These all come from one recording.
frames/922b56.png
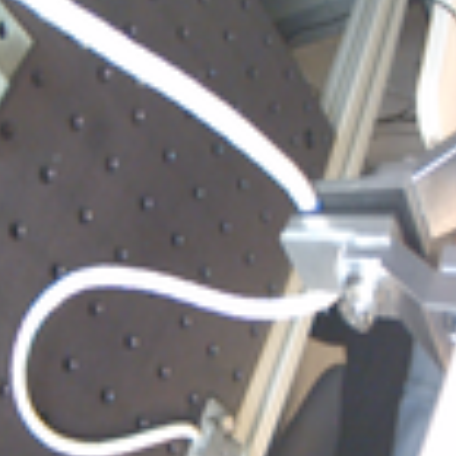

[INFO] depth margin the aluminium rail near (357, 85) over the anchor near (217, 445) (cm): 13.3
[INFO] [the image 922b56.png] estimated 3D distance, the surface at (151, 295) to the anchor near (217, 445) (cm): 7.9
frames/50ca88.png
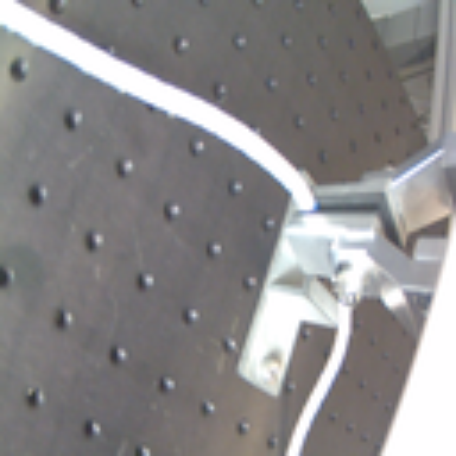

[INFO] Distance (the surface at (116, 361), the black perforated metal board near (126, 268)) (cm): 2.8
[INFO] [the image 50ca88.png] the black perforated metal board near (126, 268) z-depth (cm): 14.1
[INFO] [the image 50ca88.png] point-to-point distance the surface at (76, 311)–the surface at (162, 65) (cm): 8.2
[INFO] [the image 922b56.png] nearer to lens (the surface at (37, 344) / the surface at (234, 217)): surface at (37, 344)
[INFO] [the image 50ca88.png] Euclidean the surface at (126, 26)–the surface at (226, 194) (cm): 7.1
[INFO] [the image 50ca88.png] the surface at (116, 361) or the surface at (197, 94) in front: surface at (116, 361)
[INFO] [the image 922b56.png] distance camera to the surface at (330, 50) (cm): 92.2
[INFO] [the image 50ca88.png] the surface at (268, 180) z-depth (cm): 18.7
